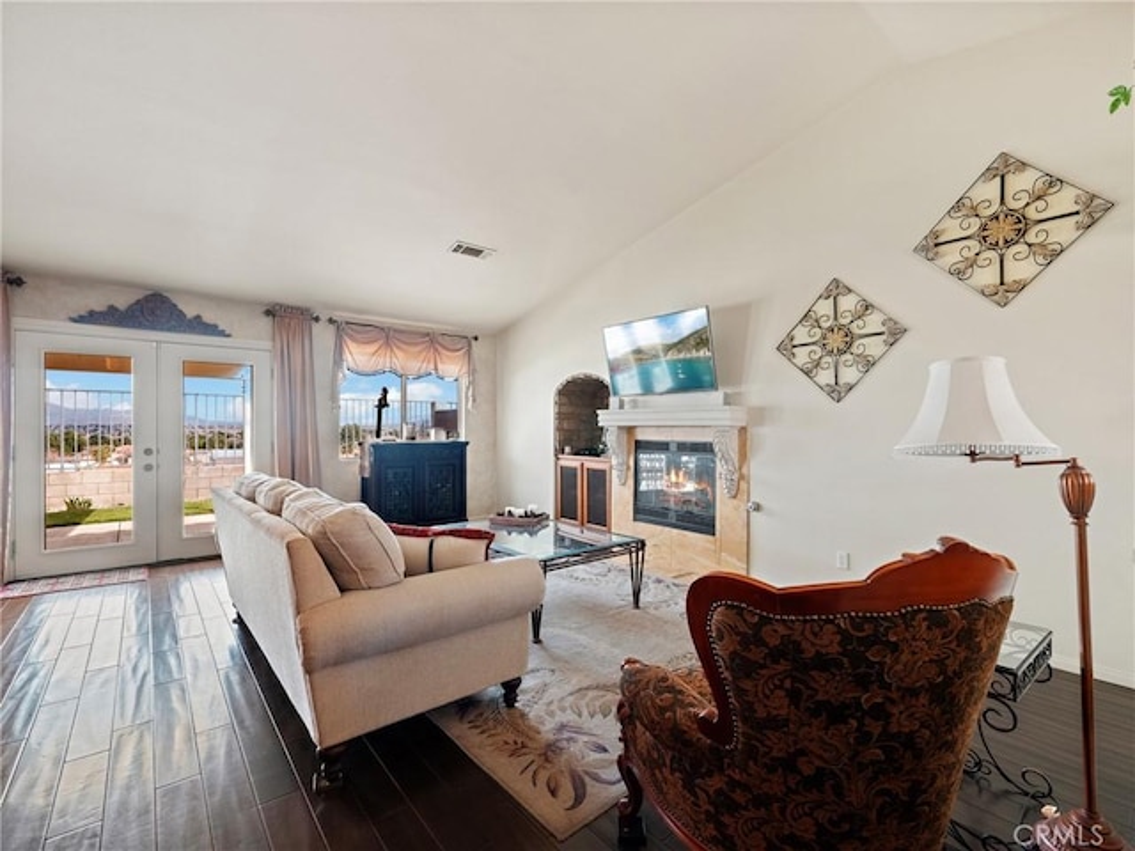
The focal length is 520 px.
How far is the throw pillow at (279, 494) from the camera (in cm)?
254.4
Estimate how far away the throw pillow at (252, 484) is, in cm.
306.4
